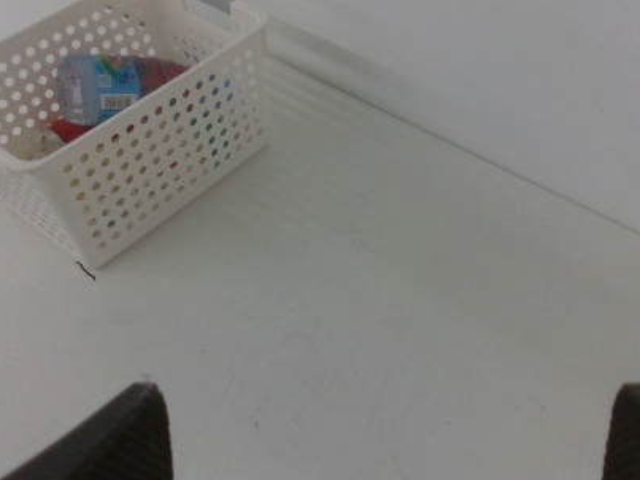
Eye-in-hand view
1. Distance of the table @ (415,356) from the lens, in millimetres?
586 millimetres or so.
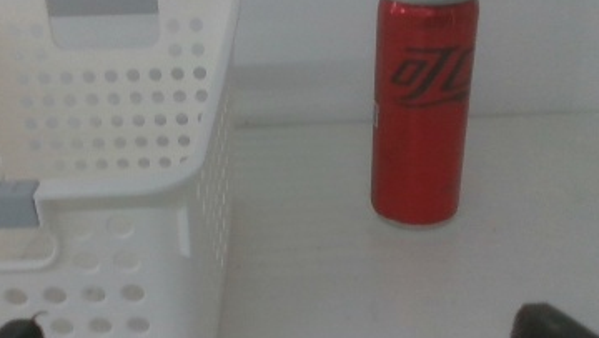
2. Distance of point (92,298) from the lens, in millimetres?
273 millimetres or so.
